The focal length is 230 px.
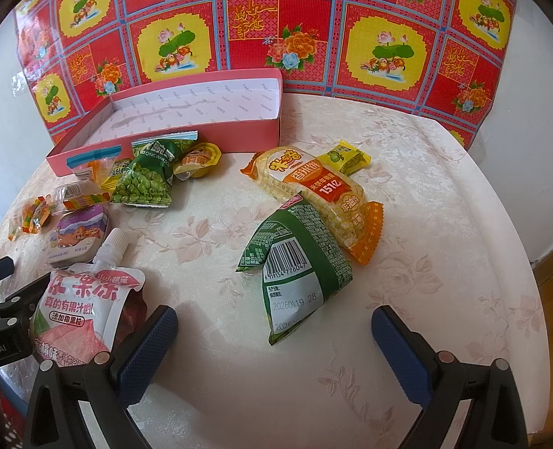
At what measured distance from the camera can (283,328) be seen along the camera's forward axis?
3.80 inches

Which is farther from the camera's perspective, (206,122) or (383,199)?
(206,122)

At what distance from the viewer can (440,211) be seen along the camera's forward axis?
0.505ft

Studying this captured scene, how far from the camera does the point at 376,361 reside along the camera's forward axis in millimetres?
94

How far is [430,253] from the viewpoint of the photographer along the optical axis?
132 mm

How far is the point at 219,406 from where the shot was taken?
0.266ft

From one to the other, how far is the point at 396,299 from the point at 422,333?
0.026 meters

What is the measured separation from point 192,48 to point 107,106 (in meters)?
0.166

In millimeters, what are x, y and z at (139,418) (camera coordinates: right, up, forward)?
(-70, -96, 71)

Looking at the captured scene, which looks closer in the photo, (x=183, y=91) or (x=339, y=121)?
(x=339, y=121)

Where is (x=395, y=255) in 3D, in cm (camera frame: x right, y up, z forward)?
(7.4, -1.8, 13.2)

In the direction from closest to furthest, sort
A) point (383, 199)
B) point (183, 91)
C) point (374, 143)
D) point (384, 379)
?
point (384, 379) → point (383, 199) → point (374, 143) → point (183, 91)

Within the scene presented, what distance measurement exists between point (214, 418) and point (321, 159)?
0.173 meters

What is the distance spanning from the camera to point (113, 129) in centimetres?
24.3

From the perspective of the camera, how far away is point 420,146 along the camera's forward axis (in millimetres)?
210

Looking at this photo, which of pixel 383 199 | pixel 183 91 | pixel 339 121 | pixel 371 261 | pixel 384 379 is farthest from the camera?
pixel 183 91

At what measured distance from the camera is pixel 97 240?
0.120 m

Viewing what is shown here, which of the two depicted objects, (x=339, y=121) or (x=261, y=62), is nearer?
(x=339, y=121)

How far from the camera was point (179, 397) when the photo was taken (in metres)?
0.082

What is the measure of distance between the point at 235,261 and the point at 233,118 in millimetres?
173

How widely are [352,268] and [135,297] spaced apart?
0.391ft

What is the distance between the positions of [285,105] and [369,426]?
0.308m

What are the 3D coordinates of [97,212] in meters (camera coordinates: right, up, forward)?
(-0.128, 0.011, 0.132)
